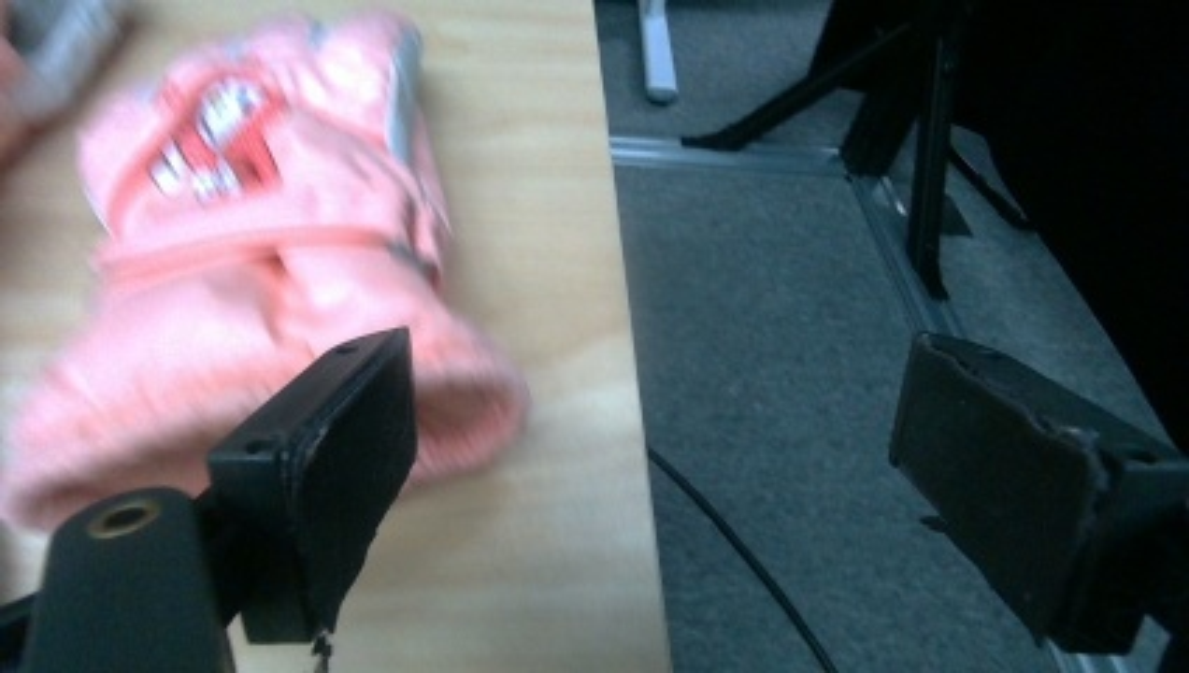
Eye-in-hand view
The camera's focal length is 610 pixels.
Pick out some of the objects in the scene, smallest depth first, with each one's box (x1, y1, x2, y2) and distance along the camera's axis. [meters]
pink towel: [0, 11, 527, 527], 0.139 m
black cloth: [813, 0, 1189, 451], 0.840 m
black metal stand: [681, 0, 976, 300], 1.062 m

